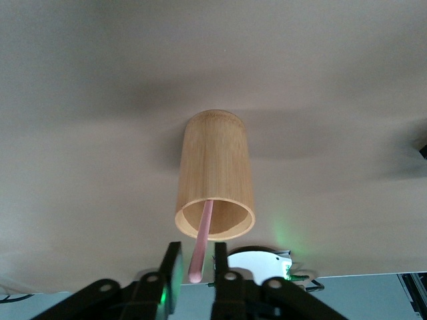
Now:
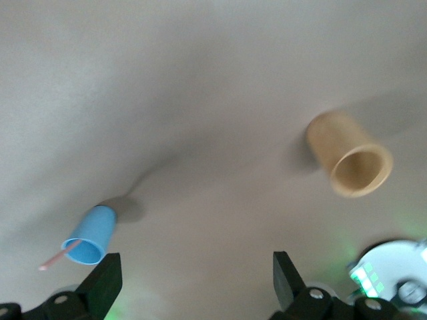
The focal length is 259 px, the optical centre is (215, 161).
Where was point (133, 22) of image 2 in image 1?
out of view
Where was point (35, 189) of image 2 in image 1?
out of view
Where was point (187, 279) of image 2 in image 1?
[32, 242]
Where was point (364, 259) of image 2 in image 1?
[230, 258]
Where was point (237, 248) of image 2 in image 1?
[94, 225]
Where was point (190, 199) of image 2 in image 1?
[20, 165]
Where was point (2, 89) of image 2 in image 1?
out of view
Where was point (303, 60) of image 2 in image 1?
[191, 21]
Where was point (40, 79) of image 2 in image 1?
out of view
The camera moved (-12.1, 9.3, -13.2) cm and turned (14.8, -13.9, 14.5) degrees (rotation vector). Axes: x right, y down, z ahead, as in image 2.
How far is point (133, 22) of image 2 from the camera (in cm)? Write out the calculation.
In image 1: out of view, so can't triangulate
Depth by eye ≈ 37.2 cm
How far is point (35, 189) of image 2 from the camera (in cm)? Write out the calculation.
In image 1: out of view, so can't triangulate
Depth by eye ≈ 54.7 cm
